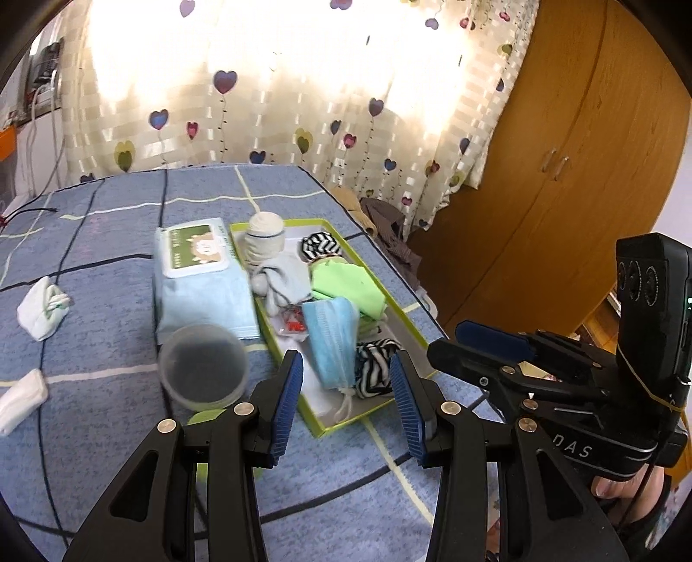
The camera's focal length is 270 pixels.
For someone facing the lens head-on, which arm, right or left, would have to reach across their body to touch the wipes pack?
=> left
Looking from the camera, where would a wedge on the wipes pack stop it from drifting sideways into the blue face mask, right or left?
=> right
